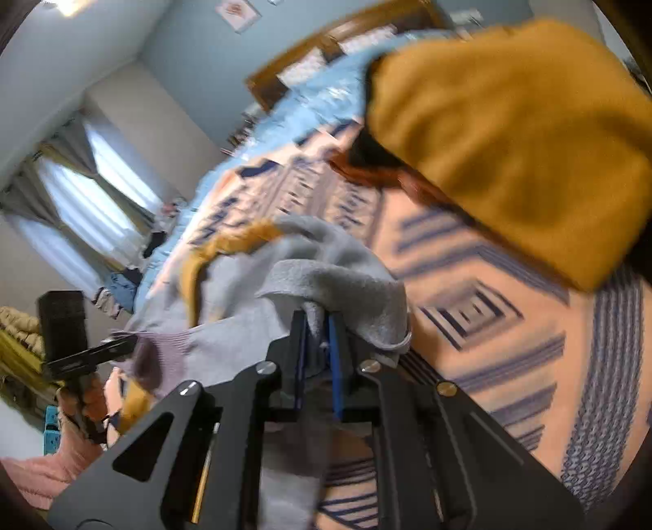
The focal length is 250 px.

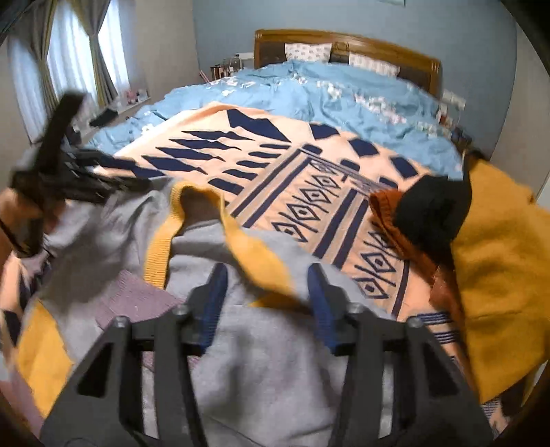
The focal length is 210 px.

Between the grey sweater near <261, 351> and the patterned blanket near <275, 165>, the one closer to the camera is the grey sweater.
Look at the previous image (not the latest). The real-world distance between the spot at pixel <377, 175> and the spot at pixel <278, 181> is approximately 21.2 cm.
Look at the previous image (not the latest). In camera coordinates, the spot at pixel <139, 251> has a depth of 218.5 cm.
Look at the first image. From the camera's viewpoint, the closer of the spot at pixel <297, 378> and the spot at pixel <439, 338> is the spot at pixel <297, 378>.
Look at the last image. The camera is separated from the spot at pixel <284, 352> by 12.7 cm.
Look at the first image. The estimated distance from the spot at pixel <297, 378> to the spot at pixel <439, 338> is 10.6 cm.
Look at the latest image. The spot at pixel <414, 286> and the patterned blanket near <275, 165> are 23.9 cm apart.
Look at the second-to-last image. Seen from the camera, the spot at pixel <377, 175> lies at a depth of 25.0 cm.
